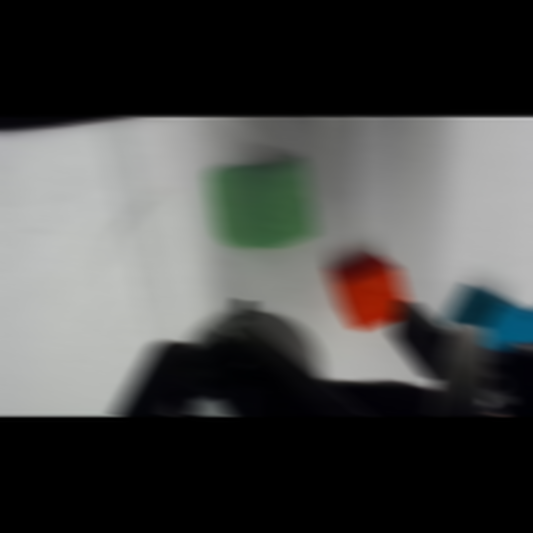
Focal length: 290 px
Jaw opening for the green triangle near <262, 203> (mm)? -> 95
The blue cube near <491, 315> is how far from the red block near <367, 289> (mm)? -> 136
